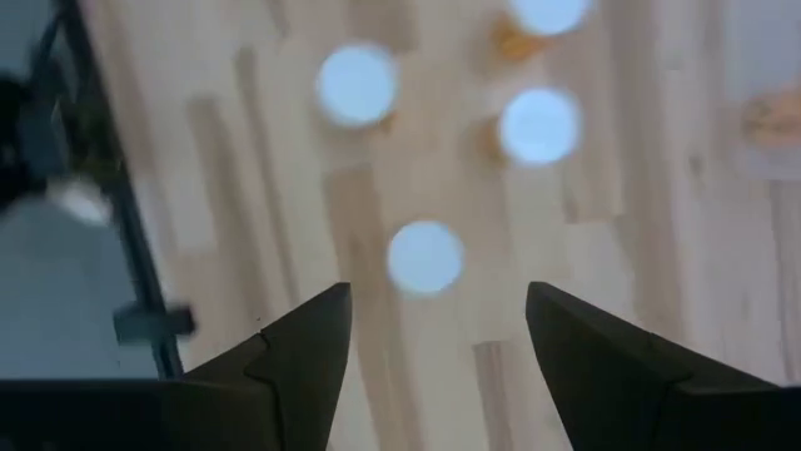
- How far ahead along the tool axis is the white cap near column 357, row 79 from the TCP? Reply in plain English.
- 6.0 in or so.
- What horizontal-and-vertical displacement aligns the gripper with the white cap near column 357, row 79? Reply in plain English.
- That's 1.4 in to the left and 2.1 in up.
